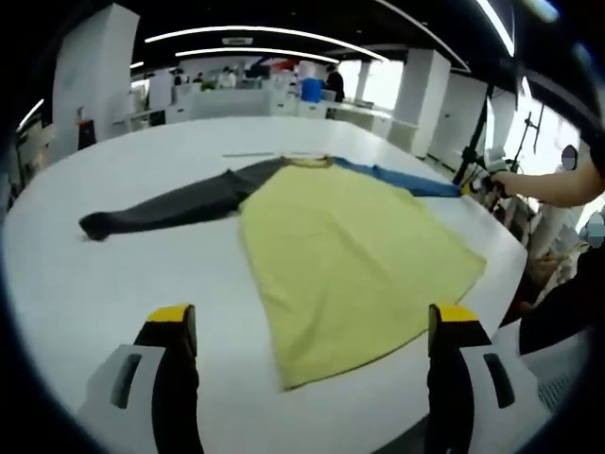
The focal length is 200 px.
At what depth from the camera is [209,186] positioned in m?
0.32

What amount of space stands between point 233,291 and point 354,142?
712 mm

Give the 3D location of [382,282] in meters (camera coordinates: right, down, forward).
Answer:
(0.083, 0.069, 0.217)

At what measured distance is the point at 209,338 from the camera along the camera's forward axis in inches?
5.39

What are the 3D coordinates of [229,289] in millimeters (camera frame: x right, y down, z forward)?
(-82, 67, 181)

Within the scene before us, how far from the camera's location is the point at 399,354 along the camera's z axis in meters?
0.15

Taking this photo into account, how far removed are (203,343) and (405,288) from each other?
22.2cm

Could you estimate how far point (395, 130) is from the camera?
375.1cm

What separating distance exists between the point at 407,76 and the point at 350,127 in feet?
13.05

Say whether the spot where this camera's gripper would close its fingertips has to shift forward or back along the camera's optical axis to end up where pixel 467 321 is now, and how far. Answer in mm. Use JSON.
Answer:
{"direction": "back", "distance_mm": 64}

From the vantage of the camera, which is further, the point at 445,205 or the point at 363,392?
the point at 445,205

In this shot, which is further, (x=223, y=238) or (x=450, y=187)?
(x=450, y=187)

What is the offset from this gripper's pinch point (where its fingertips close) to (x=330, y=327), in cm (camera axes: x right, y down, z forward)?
(2.0, 4.5, 4.2)

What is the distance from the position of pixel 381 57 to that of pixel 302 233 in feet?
20.38

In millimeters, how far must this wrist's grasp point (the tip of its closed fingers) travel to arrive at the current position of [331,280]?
90

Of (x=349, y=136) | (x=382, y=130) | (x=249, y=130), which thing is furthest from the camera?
(x=382, y=130)

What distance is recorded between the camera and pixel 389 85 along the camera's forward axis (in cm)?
413.0

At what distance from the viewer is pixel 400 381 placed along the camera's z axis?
0.407 ft

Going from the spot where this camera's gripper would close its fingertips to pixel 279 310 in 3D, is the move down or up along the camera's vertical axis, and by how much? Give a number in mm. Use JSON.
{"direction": "down", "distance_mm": 31}

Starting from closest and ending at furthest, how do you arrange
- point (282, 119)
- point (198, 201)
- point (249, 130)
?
point (198, 201) < point (249, 130) < point (282, 119)

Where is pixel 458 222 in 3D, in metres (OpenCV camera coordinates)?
(0.335, -0.001, 0.368)

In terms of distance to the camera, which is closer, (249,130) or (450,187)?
(450,187)

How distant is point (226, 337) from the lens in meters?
0.14

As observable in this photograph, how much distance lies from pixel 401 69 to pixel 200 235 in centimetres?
578.9

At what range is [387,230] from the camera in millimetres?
299

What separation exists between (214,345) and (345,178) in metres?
0.38

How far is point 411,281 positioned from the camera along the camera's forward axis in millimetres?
221
